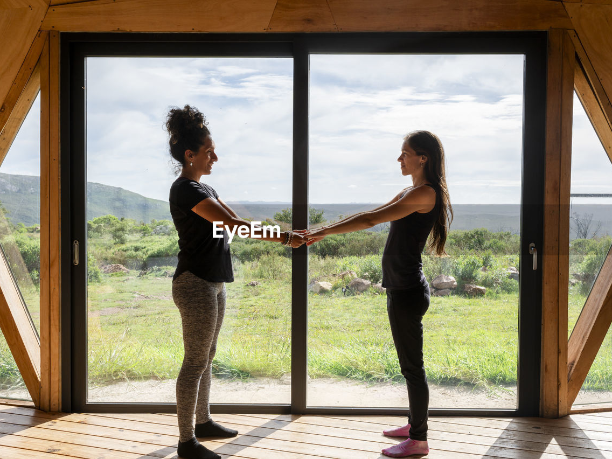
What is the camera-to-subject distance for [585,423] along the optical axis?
278 cm

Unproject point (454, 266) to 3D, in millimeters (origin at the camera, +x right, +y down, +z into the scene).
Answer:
(974, 241, 2944)

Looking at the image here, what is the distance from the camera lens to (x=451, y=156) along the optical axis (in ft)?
9.54

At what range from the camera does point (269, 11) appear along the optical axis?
2.78m

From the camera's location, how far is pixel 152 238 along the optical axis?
2954mm

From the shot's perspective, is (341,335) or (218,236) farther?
(341,335)

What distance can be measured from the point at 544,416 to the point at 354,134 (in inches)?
85.5

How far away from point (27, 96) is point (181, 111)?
1305 millimetres

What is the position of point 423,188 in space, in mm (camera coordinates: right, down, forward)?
(597, -206, 2280)

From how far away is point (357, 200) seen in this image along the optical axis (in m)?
2.91

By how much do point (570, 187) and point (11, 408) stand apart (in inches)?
153

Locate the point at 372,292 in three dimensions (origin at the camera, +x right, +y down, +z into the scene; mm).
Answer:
(436, 412, 2944)

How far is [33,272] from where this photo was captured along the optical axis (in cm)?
297

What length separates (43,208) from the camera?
9.30 feet

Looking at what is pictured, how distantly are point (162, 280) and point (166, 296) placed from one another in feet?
0.36

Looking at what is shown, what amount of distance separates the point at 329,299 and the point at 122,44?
6.95 ft

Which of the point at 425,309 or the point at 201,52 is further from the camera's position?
the point at 201,52

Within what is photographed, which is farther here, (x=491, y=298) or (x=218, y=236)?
(x=491, y=298)

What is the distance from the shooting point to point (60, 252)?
2854mm

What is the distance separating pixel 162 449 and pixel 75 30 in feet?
8.40

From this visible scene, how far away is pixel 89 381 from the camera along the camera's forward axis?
9.67ft
